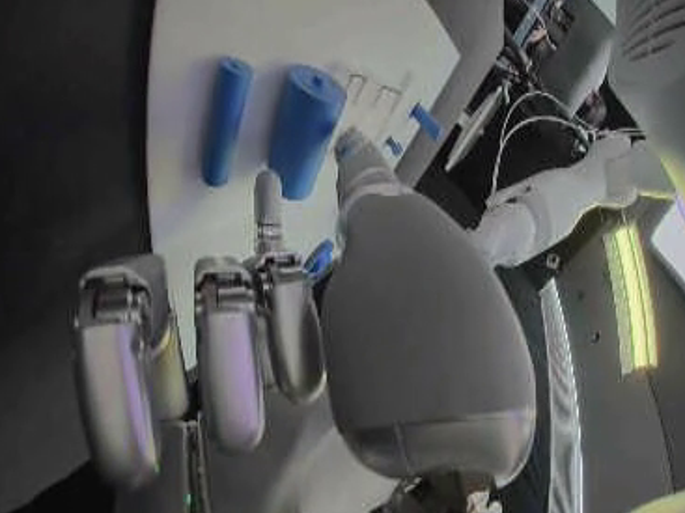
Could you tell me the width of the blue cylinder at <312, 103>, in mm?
Best guess: 31 millimetres.
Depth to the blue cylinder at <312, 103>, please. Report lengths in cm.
I'd estimate 11.6 centimetres.
